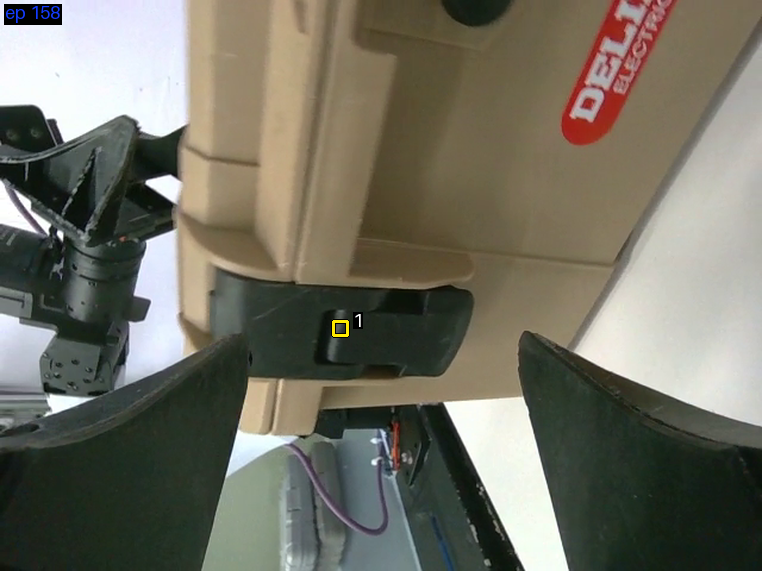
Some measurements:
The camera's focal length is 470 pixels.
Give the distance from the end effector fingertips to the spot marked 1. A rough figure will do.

Around 0.04 m.

